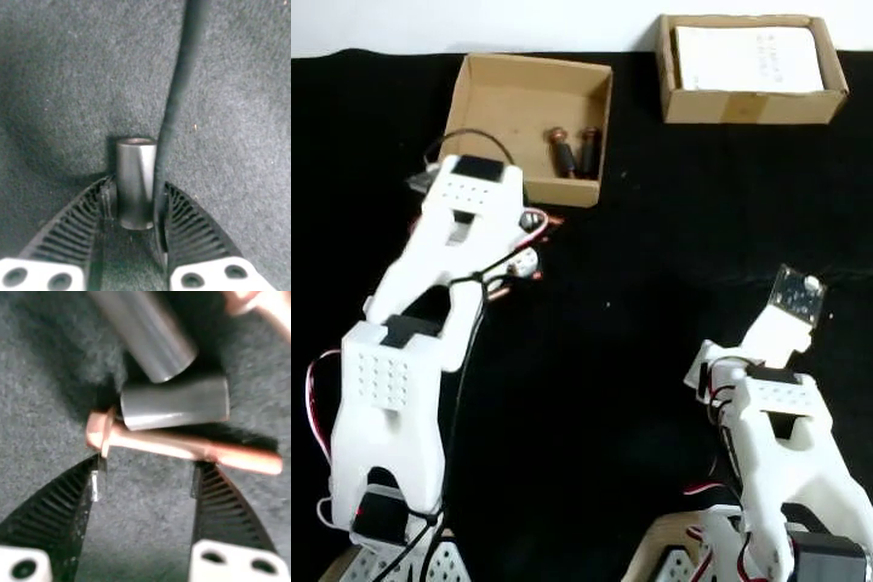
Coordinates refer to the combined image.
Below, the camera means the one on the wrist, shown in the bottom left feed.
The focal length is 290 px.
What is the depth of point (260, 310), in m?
0.086
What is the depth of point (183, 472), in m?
0.131
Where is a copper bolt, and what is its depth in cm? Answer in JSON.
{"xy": [180, 447], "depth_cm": 11.6}
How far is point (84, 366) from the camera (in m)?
0.111
